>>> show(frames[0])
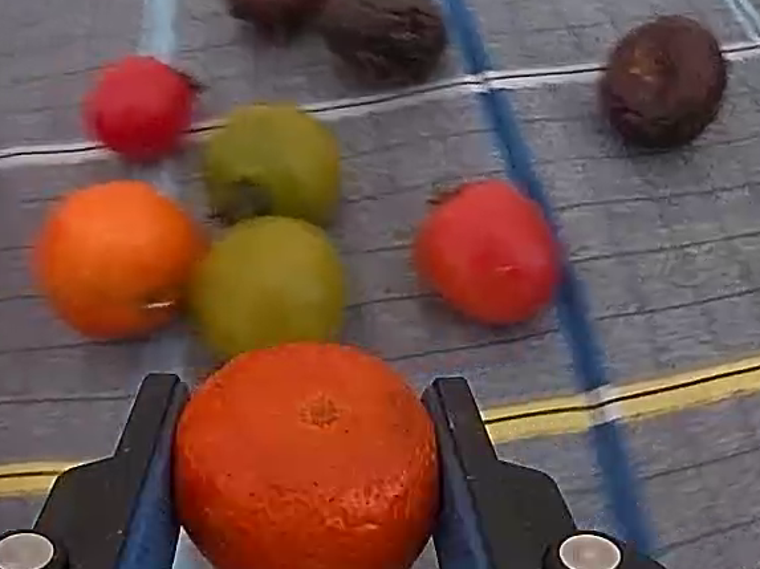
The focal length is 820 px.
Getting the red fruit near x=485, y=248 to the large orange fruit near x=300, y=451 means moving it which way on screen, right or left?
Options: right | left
left
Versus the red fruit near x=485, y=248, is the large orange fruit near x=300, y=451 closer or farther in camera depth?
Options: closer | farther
closer
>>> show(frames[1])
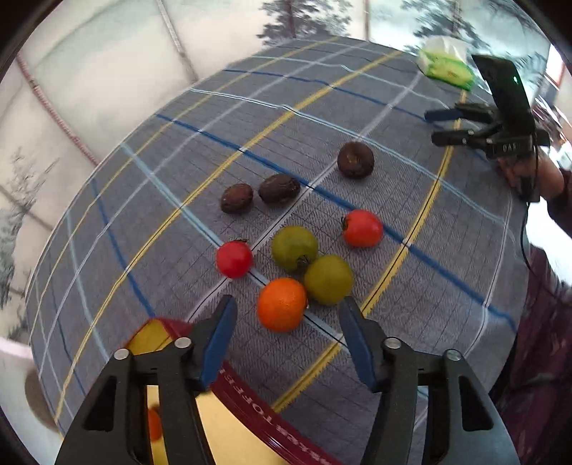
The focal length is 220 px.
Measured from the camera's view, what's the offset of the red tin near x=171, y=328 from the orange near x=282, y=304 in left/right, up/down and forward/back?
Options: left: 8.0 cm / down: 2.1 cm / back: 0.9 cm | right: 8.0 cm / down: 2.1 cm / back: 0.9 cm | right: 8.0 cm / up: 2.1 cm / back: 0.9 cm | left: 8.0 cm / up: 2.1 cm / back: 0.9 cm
left: 8.0 cm / down: 2.1 cm / back: 0.9 cm
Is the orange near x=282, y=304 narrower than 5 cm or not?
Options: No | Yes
Yes
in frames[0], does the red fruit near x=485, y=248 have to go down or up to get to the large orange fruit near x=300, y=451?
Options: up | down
down
